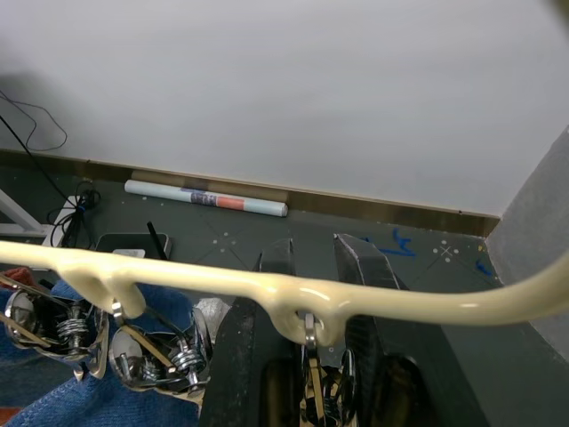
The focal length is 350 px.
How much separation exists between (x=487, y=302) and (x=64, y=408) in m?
0.110

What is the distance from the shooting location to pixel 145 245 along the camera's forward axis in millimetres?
1059

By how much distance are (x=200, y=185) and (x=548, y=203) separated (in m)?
0.997

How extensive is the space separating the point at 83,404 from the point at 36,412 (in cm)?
1.2

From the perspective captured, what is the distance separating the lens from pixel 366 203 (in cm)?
108.1

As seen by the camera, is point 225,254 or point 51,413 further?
point 225,254

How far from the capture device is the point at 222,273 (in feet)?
0.216

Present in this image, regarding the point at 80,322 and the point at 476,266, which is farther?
the point at 476,266

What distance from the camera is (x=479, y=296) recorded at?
0.225ft

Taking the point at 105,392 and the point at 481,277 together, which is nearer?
the point at 105,392

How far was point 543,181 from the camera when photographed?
814 millimetres

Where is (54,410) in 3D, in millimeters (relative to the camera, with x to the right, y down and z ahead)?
(-64, 55, 95)

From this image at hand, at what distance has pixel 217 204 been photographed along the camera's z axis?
1191 millimetres

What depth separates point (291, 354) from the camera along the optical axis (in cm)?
6.1

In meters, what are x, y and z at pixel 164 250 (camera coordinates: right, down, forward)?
(-0.371, 0.116, 1.067)

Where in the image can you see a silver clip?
(312, 382)

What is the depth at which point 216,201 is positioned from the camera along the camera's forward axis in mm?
1188

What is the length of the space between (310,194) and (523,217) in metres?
0.583
